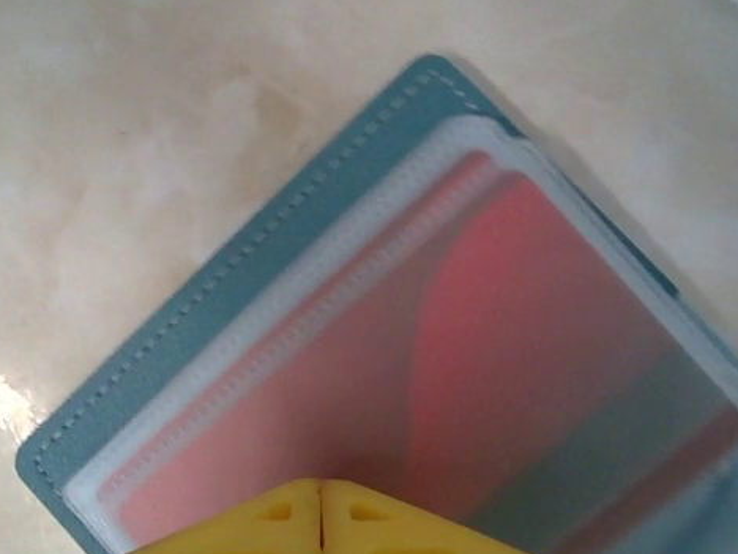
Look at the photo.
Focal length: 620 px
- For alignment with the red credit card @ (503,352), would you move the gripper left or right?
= right
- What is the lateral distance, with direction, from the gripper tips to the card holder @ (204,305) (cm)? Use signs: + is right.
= -2.0
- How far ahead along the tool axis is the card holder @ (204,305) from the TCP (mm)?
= 30
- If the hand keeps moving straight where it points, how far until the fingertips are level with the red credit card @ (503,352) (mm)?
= 19
